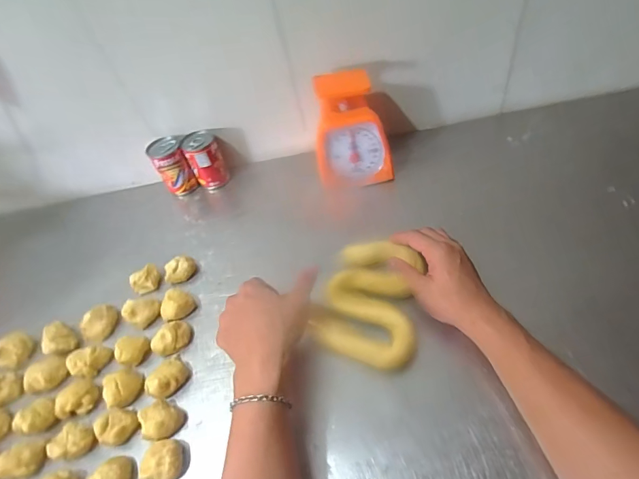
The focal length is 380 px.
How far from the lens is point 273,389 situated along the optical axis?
1.223ft

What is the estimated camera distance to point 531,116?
2.130 ft

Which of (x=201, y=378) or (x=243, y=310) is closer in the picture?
(x=243, y=310)

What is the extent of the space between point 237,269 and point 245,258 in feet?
0.072

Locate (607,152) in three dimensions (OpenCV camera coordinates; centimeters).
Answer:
(45.9, -13.8, 56.9)

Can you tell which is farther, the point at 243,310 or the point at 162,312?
the point at 162,312

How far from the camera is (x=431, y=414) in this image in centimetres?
40.7

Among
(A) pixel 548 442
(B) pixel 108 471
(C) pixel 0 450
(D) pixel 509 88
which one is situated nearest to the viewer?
(A) pixel 548 442

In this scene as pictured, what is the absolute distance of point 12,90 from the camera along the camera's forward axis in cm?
58.1

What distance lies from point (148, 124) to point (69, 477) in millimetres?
480

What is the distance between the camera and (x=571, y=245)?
1.694 ft

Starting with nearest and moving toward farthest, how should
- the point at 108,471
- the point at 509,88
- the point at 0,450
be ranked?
the point at 108,471 → the point at 0,450 → the point at 509,88

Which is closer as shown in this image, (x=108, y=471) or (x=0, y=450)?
(x=108, y=471)

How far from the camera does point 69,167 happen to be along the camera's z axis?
0.666 meters

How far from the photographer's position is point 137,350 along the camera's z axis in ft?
1.656

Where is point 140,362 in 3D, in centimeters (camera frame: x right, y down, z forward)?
(-22.8, 15.8, 51.5)

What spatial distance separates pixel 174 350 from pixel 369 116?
1.376 feet

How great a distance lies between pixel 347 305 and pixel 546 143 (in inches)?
18.43

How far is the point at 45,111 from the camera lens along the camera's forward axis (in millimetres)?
603

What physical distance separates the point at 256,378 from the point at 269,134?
439 mm

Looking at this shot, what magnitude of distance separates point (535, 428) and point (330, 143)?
450 millimetres

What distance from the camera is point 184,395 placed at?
0.481 metres

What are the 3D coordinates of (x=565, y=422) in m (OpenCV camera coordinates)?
(0.232, 0.173, 0.339)
